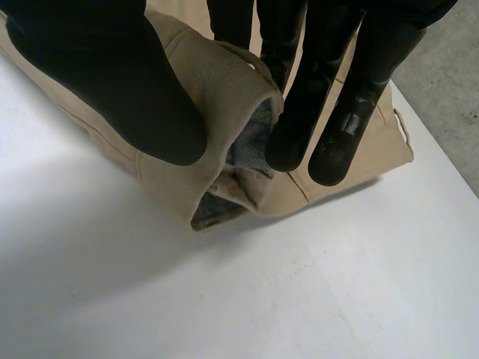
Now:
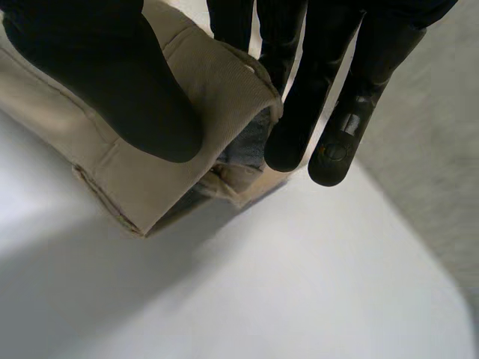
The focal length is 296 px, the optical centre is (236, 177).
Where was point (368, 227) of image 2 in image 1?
[469, 242]
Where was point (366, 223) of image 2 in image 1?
[467, 237]
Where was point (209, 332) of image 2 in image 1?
[313, 320]
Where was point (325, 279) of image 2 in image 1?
[424, 289]
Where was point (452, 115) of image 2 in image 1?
out of view
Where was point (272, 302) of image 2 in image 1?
[371, 302]
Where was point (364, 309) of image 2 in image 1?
[467, 332]
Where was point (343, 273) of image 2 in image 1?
[443, 287]
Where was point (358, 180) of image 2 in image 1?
[457, 189]
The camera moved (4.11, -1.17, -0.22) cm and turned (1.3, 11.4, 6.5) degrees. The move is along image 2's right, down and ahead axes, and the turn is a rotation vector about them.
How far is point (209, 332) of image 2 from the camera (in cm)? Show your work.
Match in image 1: (313, 320)
Lens distortion: small
Corrected for the turn = (313, 320) rotated by (-1.3, -11.4, -6.5) degrees = (269, 317)
Shift in x = 269 - 209 = 60 px
Pixels from centre = 269 - 236 = 33 px
Depth = (focal length * move right - pixels from centre * move ahead) / shift = (296 * 4.11 - 33 * (-0.22)) / 60 = (1216.56 - (-7.26)) / 60 = 1223.82 / 60 = 20.4 cm
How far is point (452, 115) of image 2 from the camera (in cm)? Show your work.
Match in image 1: out of view, so can't triangulate
Depth ≈ 56.6 cm
